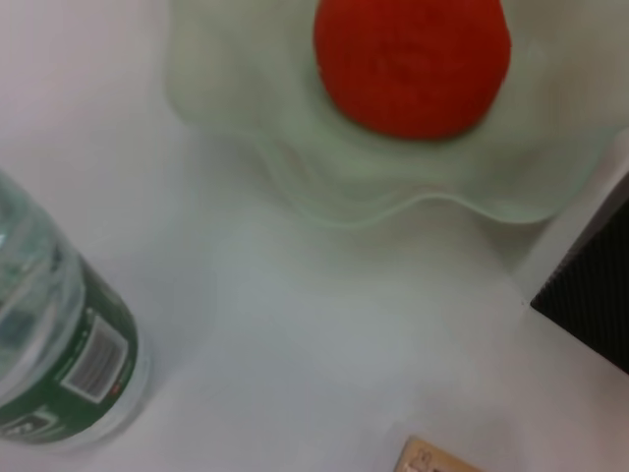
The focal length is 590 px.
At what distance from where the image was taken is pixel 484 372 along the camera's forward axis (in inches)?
9.15

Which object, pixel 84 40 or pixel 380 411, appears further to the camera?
pixel 84 40

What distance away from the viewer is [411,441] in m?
0.21

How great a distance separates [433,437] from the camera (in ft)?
0.73

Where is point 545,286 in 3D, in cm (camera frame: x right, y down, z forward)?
(8.6, 1.9, 23.0)

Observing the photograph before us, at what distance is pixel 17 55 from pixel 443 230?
229 mm

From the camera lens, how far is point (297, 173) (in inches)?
8.65

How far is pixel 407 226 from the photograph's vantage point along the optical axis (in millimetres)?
260

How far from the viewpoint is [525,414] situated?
22.6 centimetres

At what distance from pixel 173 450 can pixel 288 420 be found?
4.3 centimetres

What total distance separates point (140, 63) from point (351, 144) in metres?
0.12

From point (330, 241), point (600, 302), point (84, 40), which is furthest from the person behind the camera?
point (84, 40)

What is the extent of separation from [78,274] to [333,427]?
112 mm

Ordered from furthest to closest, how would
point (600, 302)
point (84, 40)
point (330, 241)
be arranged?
point (84, 40)
point (330, 241)
point (600, 302)

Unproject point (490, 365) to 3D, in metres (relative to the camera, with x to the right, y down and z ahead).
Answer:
(0.066, 0.050, 0.234)

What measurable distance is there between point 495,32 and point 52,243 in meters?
0.19

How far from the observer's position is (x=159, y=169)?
0.894 ft

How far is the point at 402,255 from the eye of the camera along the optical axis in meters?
0.25

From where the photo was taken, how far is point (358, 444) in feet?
0.72

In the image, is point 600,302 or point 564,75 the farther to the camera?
point 564,75

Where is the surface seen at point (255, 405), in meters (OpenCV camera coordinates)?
(-0.025, 0.064, 0.226)

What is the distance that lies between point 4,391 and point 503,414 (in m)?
0.17

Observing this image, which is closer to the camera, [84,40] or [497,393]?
[497,393]
